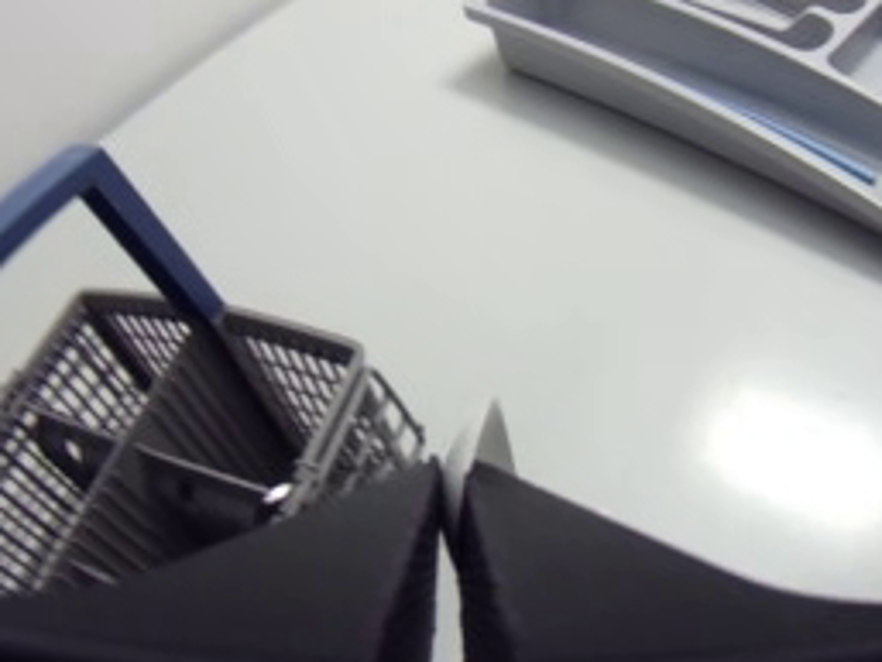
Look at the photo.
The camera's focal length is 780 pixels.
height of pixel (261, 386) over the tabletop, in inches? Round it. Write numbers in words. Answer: three inches
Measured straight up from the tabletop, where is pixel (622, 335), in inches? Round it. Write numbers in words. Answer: zero inches
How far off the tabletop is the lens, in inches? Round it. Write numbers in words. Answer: thirteen inches
